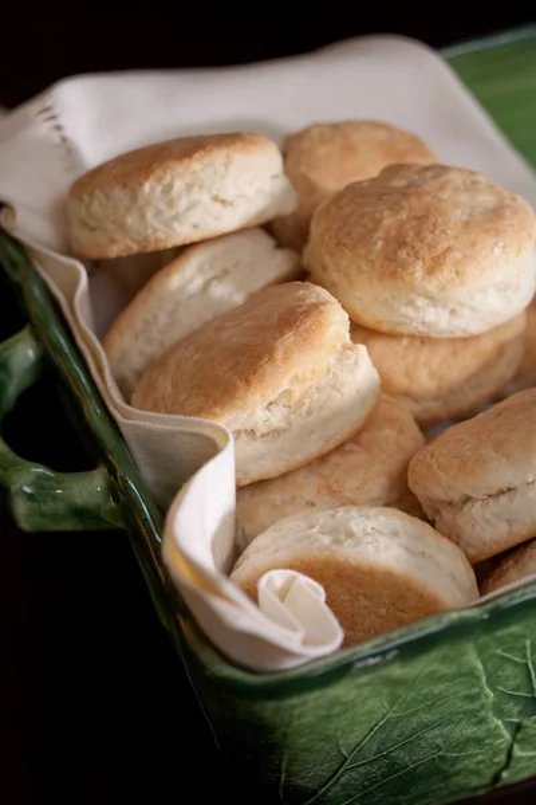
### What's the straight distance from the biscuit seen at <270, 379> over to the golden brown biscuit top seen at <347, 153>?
The real-world distance between the biscuit seen at <270, 379> and the golden brown biscuit top seen at <347, 153> is approximately 133 mm.

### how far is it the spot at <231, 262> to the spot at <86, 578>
The 3D distance between the spot at <231, 262> and the spot at <86, 578> comes to 119 mm.

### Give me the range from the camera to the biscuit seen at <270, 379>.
The estimated depth of the biscuit seen at <270, 379> from the camera is 423 mm.

